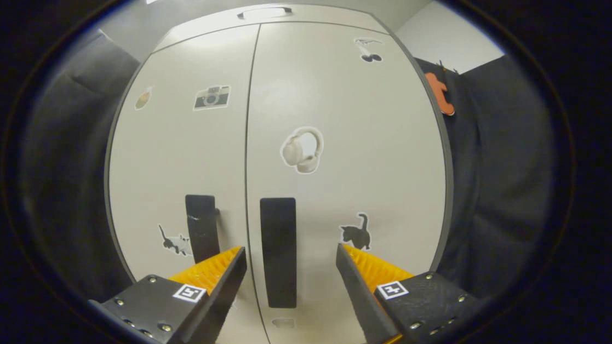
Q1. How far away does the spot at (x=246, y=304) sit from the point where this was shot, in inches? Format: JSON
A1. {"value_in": 6.2}

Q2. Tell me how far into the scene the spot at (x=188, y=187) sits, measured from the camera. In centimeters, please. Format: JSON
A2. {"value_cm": 16.7}

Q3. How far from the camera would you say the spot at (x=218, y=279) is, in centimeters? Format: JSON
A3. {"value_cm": 8.1}

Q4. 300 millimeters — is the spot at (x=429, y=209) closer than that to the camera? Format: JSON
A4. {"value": true}

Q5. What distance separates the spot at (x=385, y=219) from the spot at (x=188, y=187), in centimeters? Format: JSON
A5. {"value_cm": 23.0}

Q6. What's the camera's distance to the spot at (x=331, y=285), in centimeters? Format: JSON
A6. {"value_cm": 16.9}

